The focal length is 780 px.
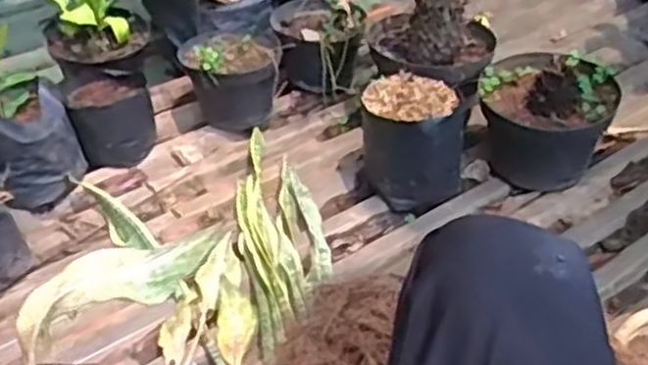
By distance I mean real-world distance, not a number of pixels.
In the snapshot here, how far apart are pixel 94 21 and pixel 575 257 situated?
102.9cm

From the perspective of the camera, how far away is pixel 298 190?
121.2 centimetres

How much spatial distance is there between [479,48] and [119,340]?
73.6 centimetres

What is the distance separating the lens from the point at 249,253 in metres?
1.08

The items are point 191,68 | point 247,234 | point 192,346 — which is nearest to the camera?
point 192,346

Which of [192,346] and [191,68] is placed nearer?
[192,346]

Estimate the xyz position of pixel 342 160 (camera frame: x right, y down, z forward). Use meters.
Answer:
(0.032, -0.035, 1.274)

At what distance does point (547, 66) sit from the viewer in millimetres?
1184

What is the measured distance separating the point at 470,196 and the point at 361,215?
0.590ft

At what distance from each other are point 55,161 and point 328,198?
408 millimetres

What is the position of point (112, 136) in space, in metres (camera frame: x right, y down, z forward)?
(-0.325, -0.069, 1.234)

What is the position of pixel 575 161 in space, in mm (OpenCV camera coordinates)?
(406, -34, 1235)

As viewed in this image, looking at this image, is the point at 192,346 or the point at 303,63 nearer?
the point at 192,346

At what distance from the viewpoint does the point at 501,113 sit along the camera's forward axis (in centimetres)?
117.5

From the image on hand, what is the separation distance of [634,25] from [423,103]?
2.444 ft

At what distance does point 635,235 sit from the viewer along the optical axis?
1.14 m

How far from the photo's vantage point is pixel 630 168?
50.19 inches

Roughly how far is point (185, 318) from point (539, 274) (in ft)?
2.23

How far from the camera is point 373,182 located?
1193mm

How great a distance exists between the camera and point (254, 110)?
133.1 cm

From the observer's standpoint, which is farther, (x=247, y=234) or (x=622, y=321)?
(x=247, y=234)

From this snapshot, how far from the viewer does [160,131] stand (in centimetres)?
133.9

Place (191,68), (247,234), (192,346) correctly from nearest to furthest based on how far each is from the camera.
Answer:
1. (192,346)
2. (247,234)
3. (191,68)
